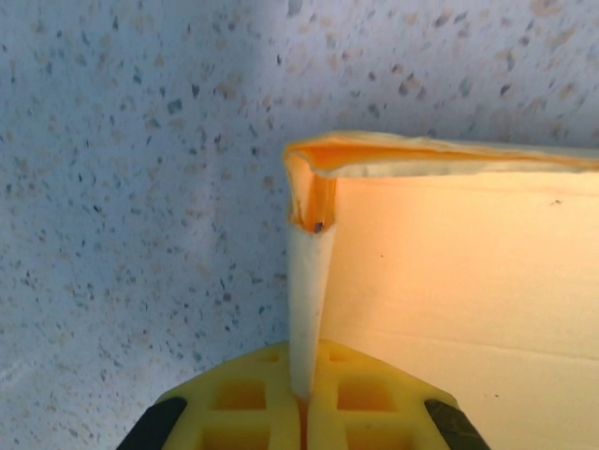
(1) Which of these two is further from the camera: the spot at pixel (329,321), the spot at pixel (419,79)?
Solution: The spot at pixel (329,321) is the more distant one.
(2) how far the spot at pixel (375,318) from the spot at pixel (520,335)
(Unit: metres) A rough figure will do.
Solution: About 0.04 m, straight-line.
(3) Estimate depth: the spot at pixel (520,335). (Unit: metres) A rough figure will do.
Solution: Close to 0.10 m.
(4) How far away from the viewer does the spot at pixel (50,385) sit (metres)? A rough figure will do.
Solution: It's about 0.15 m away.
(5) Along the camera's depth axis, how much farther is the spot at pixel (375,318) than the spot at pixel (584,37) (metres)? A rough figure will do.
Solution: 0.03 m more distance.
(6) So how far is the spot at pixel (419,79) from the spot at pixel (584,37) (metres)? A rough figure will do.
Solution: 0.03 m
